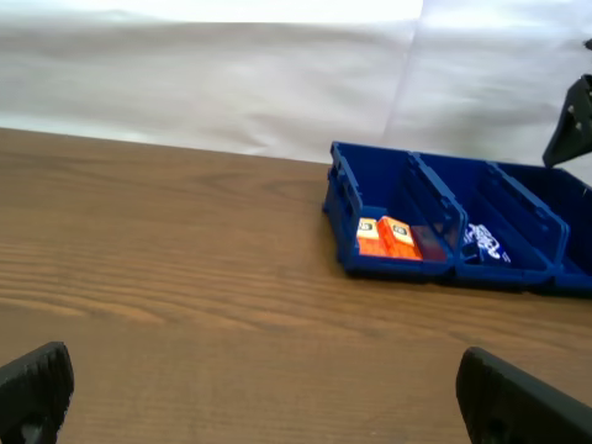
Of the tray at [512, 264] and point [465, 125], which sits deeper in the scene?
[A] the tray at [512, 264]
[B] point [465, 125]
B
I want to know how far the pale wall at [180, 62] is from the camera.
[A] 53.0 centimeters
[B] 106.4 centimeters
A
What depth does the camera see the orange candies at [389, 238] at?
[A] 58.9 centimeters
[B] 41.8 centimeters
B
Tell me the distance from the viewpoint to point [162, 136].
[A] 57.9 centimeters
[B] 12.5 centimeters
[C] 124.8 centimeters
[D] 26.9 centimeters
A
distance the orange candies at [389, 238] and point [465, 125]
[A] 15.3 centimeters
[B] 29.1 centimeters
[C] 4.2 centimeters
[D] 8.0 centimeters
B
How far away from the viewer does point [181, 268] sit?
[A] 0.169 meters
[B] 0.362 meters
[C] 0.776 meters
B
